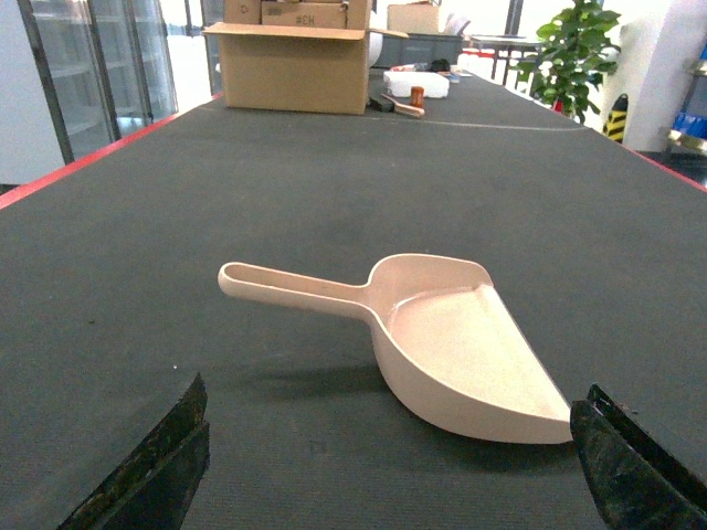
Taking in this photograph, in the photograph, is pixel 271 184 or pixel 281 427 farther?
pixel 271 184

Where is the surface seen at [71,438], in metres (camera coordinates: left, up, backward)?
(0.215, -0.119, -0.321)

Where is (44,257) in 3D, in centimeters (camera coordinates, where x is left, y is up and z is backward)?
(41.7, 2.3, -57.3)

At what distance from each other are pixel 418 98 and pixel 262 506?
57.32 inches

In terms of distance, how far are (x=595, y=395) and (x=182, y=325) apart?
42.5 centimetres

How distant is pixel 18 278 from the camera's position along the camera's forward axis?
526mm

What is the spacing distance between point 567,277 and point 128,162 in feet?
3.032

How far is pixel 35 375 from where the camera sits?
37.9cm

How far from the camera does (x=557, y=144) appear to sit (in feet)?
3.868

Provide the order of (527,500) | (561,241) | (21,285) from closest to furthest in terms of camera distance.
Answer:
1. (527,500)
2. (21,285)
3. (561,241)

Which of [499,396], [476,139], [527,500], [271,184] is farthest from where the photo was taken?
[476,139]

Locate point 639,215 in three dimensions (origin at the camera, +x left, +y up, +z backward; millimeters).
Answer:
(-462, 102, -749)

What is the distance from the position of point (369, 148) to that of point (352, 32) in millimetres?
406

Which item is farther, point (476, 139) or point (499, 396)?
point (476, 139)

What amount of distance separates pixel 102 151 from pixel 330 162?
0.548 m

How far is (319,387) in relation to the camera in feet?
1.244

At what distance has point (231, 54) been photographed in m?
1.357

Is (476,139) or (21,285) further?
(476,139)

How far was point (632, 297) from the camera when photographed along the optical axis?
510 mm

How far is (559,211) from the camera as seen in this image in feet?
2.501

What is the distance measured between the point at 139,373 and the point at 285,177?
2.019 ft

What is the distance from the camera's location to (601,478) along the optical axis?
3.61 inches

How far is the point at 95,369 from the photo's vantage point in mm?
388
